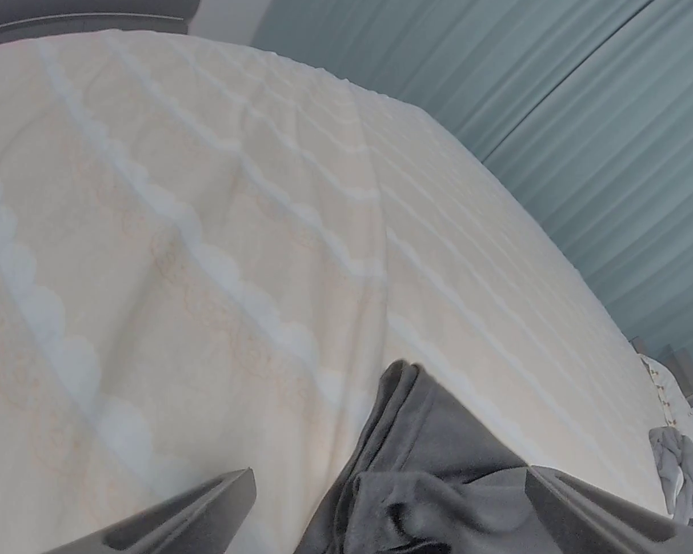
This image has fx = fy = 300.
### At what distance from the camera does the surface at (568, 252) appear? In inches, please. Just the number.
48.7

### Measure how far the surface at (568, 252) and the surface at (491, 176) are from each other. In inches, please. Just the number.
24.6

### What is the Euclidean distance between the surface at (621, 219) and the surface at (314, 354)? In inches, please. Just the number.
63.8

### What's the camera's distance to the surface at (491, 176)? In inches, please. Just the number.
41.2

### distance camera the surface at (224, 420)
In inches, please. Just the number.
3.9

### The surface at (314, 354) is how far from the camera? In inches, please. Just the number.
5.4

